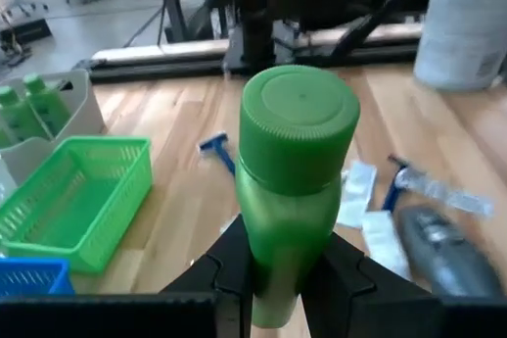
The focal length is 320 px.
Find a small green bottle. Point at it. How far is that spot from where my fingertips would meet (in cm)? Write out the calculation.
Where the fingertips would meet: pixel (275, 235), depth ≈ 11.0 cm
Small green bottle: pixel (295, 186), depth ≈ 6.3 cm
Ahead = object depth - fingertip depth = 6.3 - 11.0 = -4.7 cm
Right of the fingertips ≈ 0.0 cm
Down from the fingertips ≈ -1.8 cm
Total distance = sqrt(ahead^2 + right^2 + down^2) = sqrt((-4.7)^2 + 0.0^2 + (-1.8)^2) = 5.0 cm
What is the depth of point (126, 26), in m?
3.65
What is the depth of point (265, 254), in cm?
7.3
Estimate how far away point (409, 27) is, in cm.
58.7
